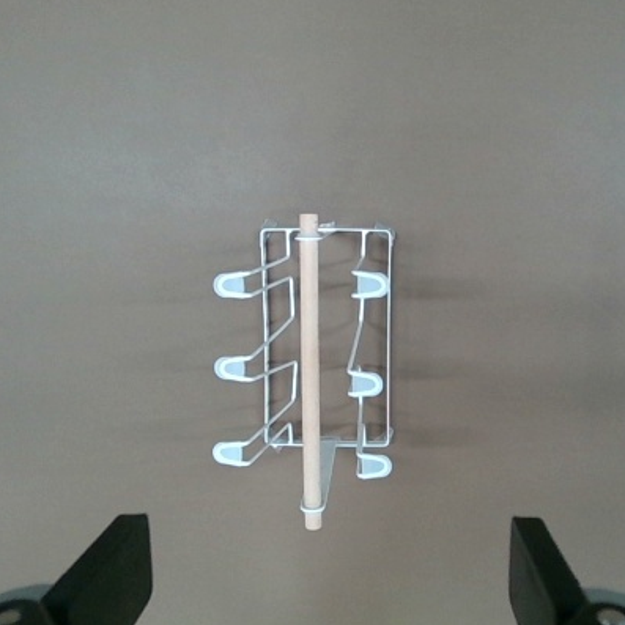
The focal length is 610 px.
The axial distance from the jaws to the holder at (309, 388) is 302 millimeters.
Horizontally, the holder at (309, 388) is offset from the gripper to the left.
